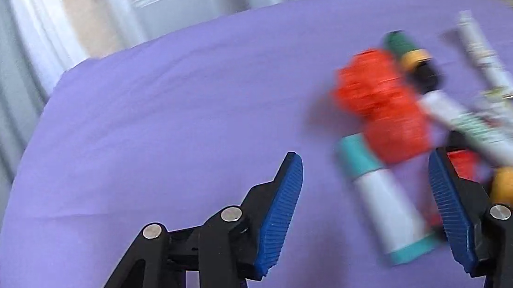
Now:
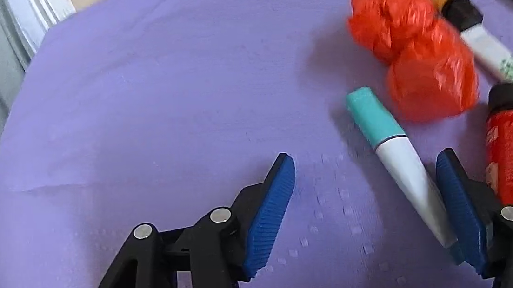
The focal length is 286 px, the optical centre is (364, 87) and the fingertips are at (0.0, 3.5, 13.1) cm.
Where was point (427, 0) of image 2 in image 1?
[395, 73]
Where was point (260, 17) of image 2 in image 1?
[264, 83]
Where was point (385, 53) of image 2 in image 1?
[364, 114]
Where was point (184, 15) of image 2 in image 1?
[197, 76]
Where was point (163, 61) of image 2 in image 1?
[179, 115]
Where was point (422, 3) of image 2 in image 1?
[390, 77]
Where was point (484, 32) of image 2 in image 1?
[441, 96]
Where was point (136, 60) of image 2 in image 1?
[153, 112]
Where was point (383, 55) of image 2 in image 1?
[363, 115]
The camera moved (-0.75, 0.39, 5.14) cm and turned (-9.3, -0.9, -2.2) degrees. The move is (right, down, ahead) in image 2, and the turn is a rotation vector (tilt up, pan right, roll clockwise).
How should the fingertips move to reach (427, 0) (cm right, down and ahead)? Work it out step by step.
Match in image 1: (395, 73)
Lens distortion: too large to triangulate
Estimated depth ≈ 14.1 cm
Right of the camera ≈ 3.2 cm
Down from the camera ≈ -4.5 cm
From the fingertips = (right, down, depth) - fingertips = (3.2, -4.5, 14.1) - (0.0, 3.5, 13.1) = (3.2, -8.0, 1.0) cm
Between the fingers? no
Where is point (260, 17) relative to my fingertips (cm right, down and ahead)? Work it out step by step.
Match in image 1: (264, 83)
Lens distortion: too large to triangulate
Estimated depth ≈ 20.3 cm
Right of the camera ≈ -7.9 cm
Down from the camera ≈ -5.3 cm
From the fingertips = (right, down, depth) - fingertips = (-7.9, -5.3, 20.3) - (0.0, 3.5, 13.1) = (-7.9, -8.8, 7.2) cm
Between the fingers? no
